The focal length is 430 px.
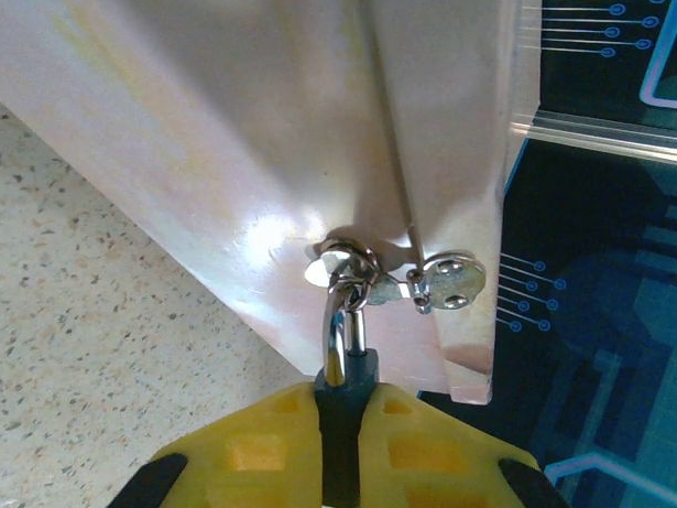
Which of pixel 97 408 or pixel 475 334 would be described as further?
pixel 97 408

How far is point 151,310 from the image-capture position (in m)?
0.190

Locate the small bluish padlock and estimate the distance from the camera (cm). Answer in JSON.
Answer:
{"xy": [344, 399], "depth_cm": 7.9}

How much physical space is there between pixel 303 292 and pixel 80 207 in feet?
0.303

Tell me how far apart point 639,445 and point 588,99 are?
531 millimetres

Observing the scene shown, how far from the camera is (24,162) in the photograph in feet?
0.430

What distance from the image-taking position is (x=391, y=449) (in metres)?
0.068

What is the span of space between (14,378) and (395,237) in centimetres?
15.1

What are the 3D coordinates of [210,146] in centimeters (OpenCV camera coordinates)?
(-2.3, -1.9, 7.5)

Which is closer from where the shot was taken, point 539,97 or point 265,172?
point 265,172

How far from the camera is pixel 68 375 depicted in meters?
0.166

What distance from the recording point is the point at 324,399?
0.264ft

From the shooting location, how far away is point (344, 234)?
8.4 cm

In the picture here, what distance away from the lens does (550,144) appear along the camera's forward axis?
785 millimetres

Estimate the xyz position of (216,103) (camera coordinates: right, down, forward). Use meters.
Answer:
(-0.019, -0.023, 0.066)

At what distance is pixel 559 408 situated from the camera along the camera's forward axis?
2.118 feet

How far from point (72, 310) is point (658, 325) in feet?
2.458

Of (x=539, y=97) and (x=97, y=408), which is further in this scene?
(x=539, y=97)
